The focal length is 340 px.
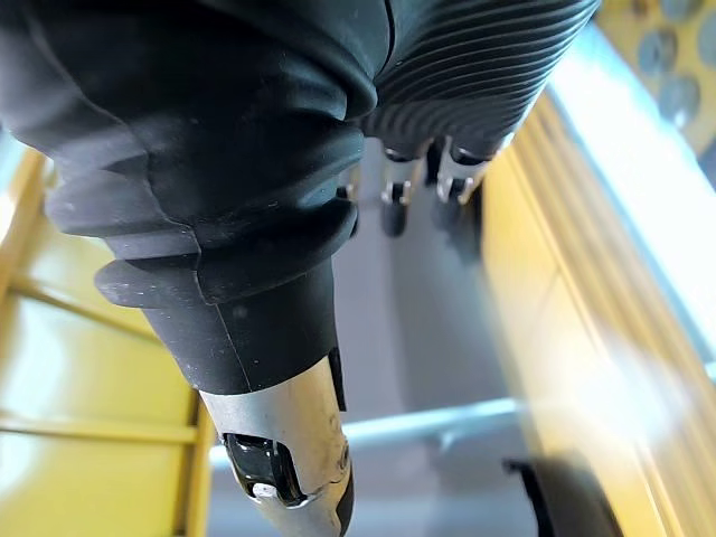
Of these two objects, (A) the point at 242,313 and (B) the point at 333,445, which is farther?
(B) the point at 333,445

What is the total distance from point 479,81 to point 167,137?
0.082 meters

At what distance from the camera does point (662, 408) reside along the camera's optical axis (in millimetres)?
238

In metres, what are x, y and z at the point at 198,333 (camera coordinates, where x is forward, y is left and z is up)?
(0.071, 0.031, -0.011)

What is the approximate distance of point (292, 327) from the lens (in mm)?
75

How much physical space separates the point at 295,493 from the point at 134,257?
0.073 meters

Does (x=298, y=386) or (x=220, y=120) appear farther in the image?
(x=298, y=386)

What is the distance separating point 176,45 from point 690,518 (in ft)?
1.131

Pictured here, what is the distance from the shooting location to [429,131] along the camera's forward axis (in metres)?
0.117

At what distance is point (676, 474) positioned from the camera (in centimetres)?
22.0

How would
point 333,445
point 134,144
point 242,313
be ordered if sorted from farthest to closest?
point 333,445 > point 242,313 > point 134,144

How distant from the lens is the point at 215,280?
0.202 ft

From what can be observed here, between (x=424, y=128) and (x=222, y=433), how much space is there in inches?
4.35

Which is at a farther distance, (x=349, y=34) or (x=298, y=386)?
(x=298, y=386)

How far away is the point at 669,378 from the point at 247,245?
0.324 m

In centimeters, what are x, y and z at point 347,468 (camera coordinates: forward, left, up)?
(10.7, 0.1, -5.9)

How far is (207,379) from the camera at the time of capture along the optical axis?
3.01 inches

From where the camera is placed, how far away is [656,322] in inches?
10.39

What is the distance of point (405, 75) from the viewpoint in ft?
0.285

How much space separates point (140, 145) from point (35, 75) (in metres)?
0.013

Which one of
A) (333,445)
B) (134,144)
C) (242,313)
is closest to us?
(134,144)

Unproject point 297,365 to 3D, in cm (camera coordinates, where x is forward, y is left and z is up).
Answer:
(7.9, 1.2, -2.0)

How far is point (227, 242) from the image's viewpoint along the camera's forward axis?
6.2 centimetres
